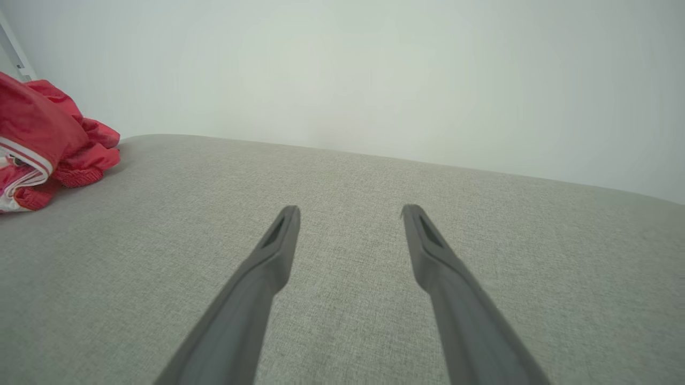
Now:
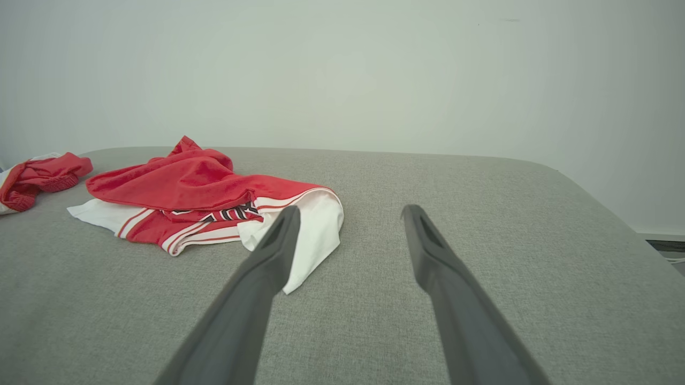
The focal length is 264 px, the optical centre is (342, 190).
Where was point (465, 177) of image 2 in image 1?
[605, 232]
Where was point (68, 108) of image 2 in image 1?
[121, 87]
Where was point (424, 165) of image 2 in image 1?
[535, 201]
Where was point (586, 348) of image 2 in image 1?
out of view
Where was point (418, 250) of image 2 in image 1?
on the gripper
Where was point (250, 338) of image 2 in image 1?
on the gripper
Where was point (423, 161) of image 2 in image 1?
[530, 193]
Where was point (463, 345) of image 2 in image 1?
on the gripper
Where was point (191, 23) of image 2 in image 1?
out of view
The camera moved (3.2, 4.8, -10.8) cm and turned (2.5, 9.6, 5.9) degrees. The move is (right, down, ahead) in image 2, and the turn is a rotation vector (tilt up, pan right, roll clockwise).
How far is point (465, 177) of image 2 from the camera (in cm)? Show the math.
Match in image 1: (605, 232)
Lens distortion: too large to triangulate
Estimated depth ≈ 39.6 cm
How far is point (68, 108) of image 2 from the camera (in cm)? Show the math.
Match in image 1: (121, 87)
Lens distortion: too large to triangulate
Estimated depth ≈ 71.8 cm
